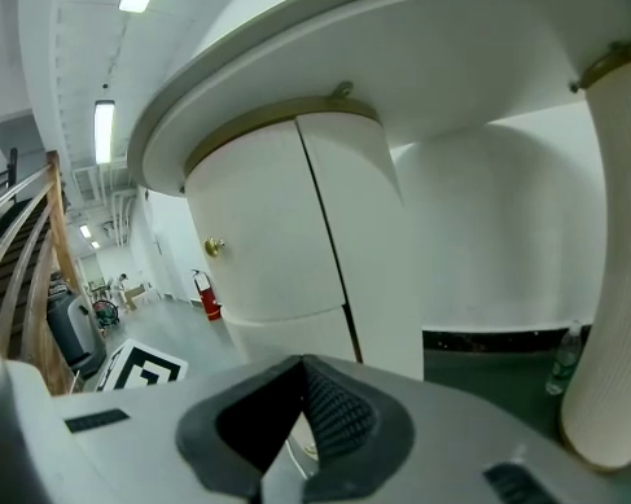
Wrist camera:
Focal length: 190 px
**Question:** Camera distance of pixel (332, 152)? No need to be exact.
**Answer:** Maybe 8 in.

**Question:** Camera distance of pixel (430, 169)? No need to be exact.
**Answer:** Maybe 20 in.

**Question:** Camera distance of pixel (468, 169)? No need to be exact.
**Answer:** Maybe 18 in.

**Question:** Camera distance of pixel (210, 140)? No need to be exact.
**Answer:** Maybe 8 in.

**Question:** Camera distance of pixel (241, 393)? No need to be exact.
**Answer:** Maybe 2 in.

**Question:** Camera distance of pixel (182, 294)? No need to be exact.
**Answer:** Maybe 95 in.

